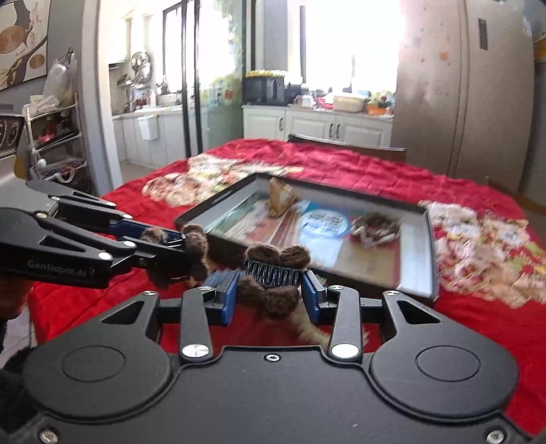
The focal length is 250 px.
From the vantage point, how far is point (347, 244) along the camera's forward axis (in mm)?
331

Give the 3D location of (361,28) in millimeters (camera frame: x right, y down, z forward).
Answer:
(823, -1710, 1759)

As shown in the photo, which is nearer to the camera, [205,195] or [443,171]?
[205,195]

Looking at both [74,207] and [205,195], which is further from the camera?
[205,195]

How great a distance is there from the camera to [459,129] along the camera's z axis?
1098 mm

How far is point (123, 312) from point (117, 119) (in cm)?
405.7

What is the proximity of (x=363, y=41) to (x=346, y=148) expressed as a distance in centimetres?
171.9

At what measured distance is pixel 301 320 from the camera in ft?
0.677

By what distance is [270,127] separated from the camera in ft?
7.153

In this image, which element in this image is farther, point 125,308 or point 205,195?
point 205,195

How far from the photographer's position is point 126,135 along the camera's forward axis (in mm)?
3213

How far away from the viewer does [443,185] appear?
0.544m

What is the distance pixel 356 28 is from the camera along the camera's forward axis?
5.857 feet

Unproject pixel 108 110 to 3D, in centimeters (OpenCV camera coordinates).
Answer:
(-99.1, -63.2, 121.9)

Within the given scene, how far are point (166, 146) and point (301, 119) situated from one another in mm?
1653

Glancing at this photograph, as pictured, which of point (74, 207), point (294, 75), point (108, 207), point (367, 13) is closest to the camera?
point (74, 207)

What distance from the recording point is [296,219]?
390 mm

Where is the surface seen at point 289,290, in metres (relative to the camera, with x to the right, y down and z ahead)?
(0.010, 0.040, 0.131)

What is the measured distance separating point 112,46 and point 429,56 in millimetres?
4106

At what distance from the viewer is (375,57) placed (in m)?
1.827

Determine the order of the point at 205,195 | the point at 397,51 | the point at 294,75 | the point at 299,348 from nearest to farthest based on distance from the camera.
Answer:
1. the point at 299,348
2. the point at 205,195
3. the point at 397,51
4. the point at 294,75

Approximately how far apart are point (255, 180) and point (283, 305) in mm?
376

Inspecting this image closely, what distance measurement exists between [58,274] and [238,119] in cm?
254.0
